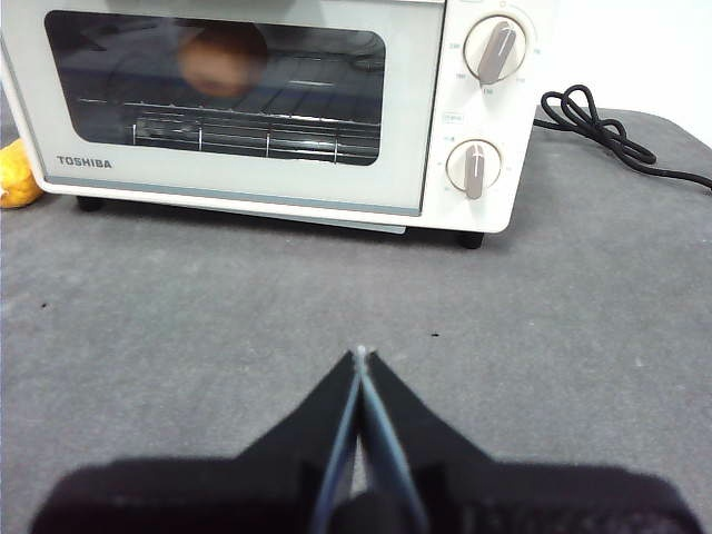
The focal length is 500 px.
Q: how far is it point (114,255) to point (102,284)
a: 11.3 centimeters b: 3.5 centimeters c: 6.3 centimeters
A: b
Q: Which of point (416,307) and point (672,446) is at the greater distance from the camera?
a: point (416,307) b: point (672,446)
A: a
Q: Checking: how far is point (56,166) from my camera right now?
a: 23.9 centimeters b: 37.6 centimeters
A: b
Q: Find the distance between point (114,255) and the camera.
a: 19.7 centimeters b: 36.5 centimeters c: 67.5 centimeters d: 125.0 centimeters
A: b
